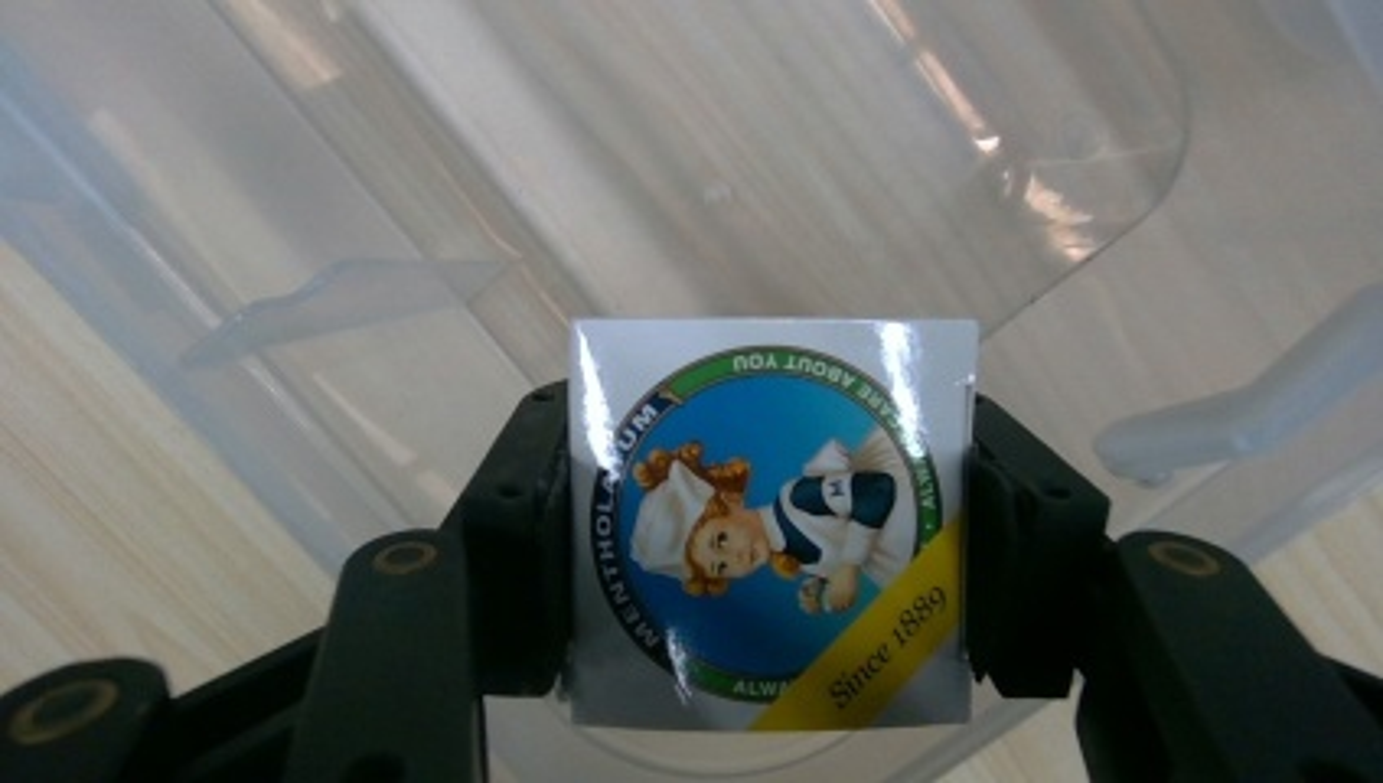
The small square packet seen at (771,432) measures 4.4 cm across.
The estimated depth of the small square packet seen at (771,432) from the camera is 8.1 cm.
